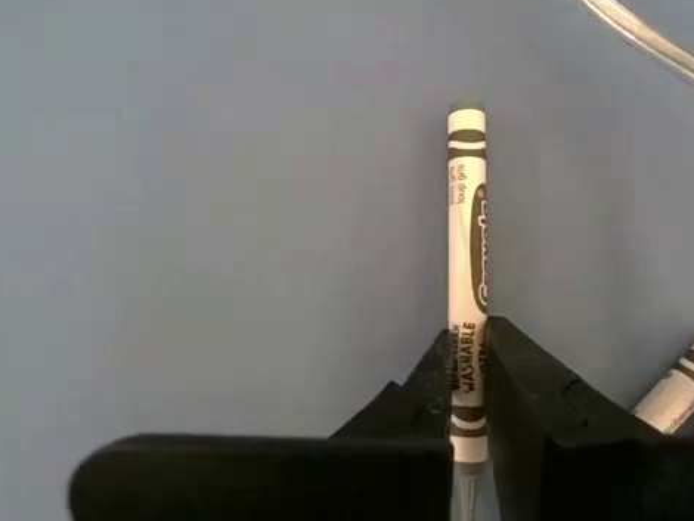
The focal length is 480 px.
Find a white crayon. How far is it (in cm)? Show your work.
Pixel: (468, 211)
Endpoints: (467, 104), (467, 461)
Size in pixels = 461 − 104 = 357 px
True size ≈ 7.5 cm
Depth = focal length × true size ÷ size in pixels = 480 × 7.5 ÷ 357 = 10.1 cm
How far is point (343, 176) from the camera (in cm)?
11.2
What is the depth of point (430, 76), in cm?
11.5
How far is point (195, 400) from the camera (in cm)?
10.7
